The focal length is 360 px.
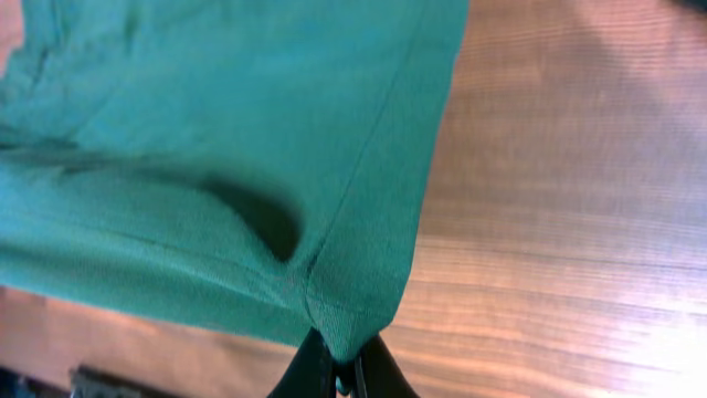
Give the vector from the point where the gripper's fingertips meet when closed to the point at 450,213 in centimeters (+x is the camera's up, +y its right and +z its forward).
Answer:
(2.2, 8.2, 19.7)

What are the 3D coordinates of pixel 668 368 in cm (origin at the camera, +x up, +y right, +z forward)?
(-12.0, 22.4, 25.0)

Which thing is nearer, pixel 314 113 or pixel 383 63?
pixel 383 63

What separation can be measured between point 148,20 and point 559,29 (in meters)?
0.365

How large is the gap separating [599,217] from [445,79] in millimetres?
148

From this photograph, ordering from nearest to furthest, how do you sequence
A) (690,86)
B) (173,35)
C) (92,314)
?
(690,86) < (173,35) < (92,314)

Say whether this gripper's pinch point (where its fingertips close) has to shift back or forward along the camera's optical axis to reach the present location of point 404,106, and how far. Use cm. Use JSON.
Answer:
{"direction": "forward", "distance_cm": 17.8}

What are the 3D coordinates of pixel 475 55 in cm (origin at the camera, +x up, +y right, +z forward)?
(10.6, 9.3, 26.5)

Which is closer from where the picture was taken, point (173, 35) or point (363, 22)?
point (363, 22)

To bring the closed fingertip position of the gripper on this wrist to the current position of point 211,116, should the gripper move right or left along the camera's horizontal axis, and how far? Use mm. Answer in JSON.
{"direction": "left", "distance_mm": 130}

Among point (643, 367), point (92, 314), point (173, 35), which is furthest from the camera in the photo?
point (92, 314)

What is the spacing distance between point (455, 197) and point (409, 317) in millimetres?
117

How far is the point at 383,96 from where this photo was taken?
0.904ft

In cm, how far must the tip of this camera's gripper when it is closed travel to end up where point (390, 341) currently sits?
26.0

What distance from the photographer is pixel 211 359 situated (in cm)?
43.4

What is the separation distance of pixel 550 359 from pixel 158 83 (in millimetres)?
431

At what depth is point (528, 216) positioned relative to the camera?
0.269 meters

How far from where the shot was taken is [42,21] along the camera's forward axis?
1.364ft

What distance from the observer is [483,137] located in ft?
0.894

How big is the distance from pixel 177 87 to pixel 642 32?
374mm

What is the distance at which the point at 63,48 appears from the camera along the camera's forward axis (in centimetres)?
40.6

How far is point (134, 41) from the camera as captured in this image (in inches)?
14.22

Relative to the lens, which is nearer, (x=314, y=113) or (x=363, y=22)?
(x=363, y=22)

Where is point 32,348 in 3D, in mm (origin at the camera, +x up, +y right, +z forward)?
(-257, -542, 606)

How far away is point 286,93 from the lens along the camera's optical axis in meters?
0.305

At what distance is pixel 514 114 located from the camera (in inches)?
10.31

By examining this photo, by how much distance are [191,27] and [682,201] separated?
1.354 feet
